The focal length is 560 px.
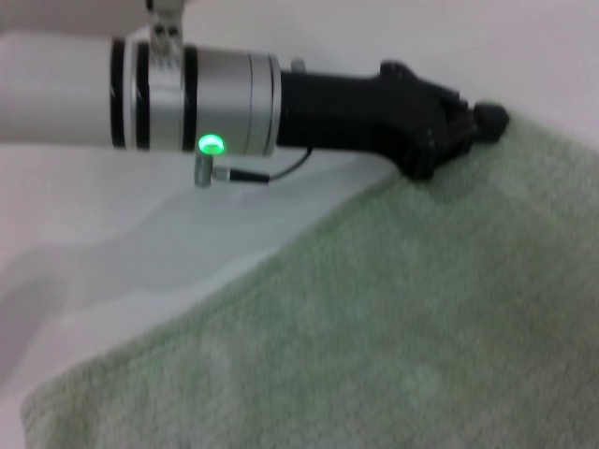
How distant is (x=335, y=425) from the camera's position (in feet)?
0.91

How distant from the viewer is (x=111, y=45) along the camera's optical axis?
0.28 m

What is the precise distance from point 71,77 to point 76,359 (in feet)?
0.63

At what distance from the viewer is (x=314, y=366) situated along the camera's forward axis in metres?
0.30

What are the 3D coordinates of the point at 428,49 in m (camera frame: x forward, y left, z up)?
(0.456, -0.098, 0.142)

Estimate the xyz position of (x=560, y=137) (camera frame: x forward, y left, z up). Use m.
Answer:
(0.347, -0.154, 0.053)

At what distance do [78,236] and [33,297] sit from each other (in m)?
0.06

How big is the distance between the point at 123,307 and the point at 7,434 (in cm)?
10.1

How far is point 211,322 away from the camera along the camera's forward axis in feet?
1.11

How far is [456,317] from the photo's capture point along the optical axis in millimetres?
293

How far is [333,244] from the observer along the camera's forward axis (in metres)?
0.35

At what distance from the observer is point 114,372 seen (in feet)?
1.08

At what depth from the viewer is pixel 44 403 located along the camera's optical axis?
0.32 metres

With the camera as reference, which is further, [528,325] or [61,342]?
[61,342]

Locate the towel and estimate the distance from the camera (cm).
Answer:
[374,327], 30.4 cm

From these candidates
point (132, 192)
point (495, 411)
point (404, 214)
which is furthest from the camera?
point (132, 192)

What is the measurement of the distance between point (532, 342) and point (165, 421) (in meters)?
0.19

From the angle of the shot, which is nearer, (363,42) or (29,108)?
(29,108)
